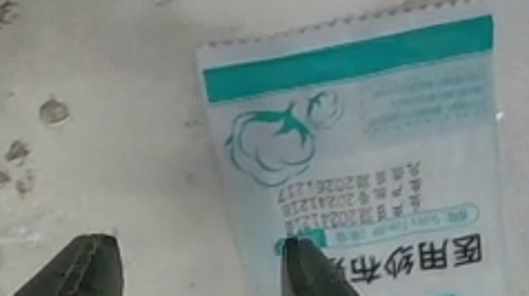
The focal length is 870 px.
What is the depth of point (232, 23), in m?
0.174
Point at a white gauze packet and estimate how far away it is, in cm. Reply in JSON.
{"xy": [350, 127], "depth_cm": 18.3}
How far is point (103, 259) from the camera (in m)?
0.136
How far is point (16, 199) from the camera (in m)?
0.186
